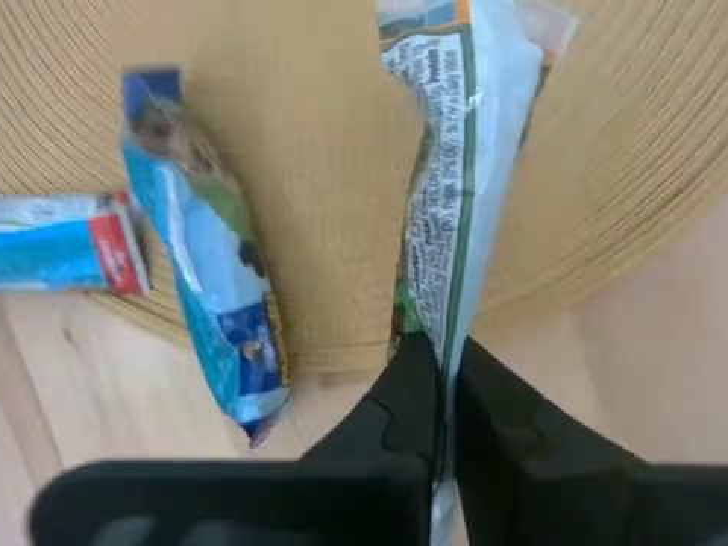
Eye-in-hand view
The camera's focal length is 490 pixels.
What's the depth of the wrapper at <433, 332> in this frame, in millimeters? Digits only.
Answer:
91
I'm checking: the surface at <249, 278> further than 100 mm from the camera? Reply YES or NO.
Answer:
YES
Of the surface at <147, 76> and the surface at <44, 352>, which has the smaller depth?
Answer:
surface at <147, 76>
